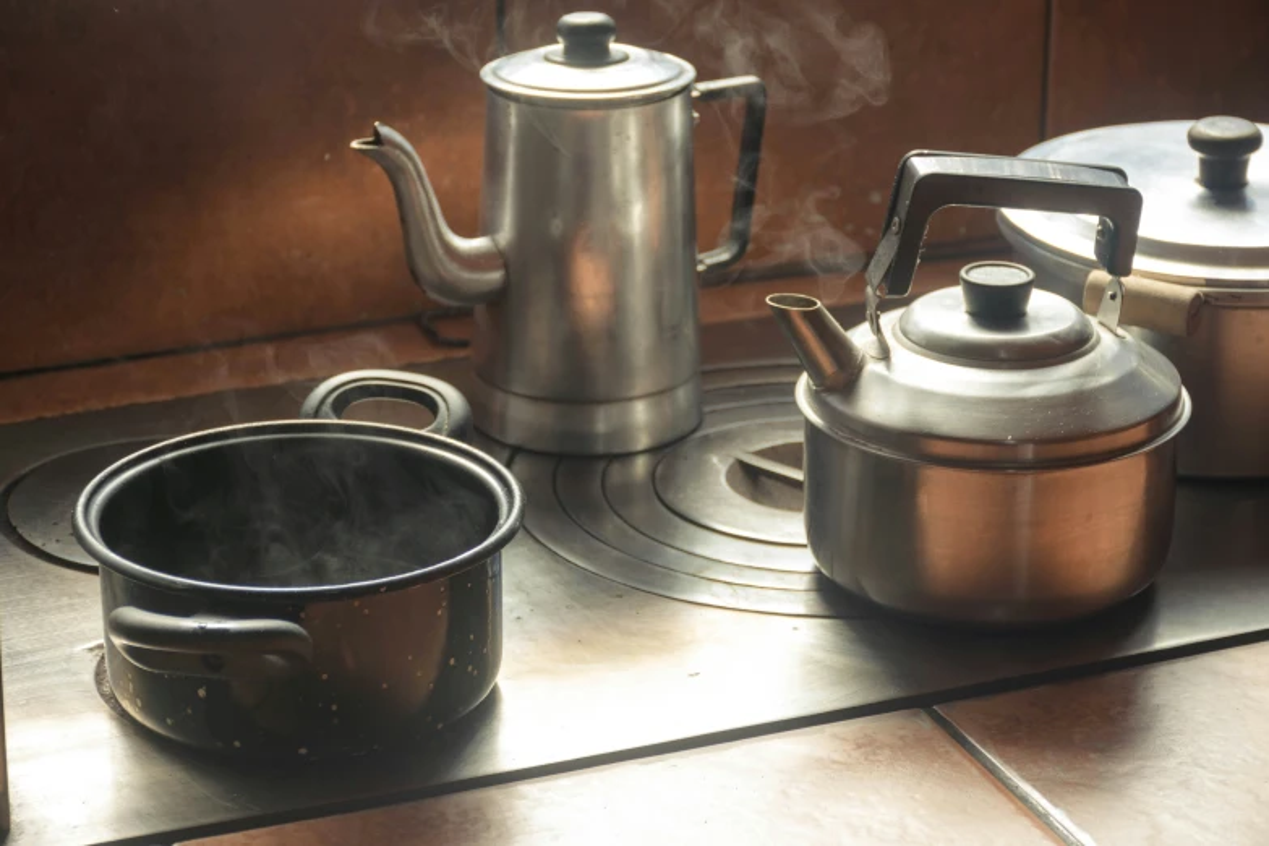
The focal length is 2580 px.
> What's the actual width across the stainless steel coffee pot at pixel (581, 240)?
0.25 metres
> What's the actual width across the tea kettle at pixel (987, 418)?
0.19 metres
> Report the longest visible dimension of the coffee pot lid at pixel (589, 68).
0.12 metres
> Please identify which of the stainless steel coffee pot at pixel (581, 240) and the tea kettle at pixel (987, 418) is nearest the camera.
the tea kettle
